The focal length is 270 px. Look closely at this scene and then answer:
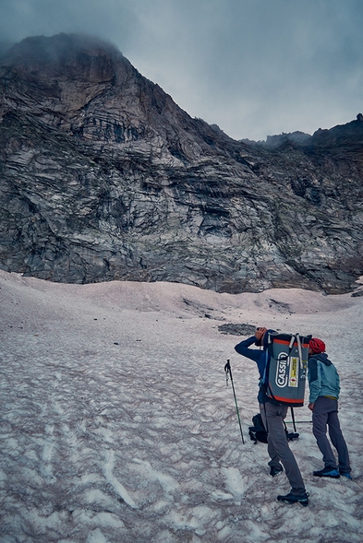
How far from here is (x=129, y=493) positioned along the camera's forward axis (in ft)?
12.3

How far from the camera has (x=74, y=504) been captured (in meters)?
3.46

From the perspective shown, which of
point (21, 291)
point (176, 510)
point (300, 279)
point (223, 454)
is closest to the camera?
point (176, 510)

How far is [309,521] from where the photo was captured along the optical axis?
10.5ft

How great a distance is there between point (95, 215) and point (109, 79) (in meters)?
32.9

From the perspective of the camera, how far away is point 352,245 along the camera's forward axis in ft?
156

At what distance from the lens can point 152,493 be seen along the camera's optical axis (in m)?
3.81

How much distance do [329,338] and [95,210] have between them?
122ft

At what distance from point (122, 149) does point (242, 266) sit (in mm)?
30587

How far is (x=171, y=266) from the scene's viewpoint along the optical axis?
42215 millimetres

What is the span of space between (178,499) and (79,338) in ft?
37.9

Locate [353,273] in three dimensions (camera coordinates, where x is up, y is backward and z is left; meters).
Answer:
(-0.34, -44.17, -28.01)

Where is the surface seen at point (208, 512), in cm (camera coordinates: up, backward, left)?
(-313, -343, -35)

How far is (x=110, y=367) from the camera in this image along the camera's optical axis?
31.5ft

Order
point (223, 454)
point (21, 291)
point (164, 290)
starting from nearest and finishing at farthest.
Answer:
point (223, 454), point (21, 291), point (164, 290)

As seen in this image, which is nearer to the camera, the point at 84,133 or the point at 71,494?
the point at 71,494

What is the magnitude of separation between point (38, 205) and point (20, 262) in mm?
9618

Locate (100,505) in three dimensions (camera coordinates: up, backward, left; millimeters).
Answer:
(-3084, -3480, 1067)

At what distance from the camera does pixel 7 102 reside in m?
46.8

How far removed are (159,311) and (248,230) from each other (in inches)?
1100

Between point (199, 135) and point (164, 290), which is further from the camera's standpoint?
point (199, 135)

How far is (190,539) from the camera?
3.02 meters

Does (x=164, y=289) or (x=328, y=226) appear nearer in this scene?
(x=164, y=289)
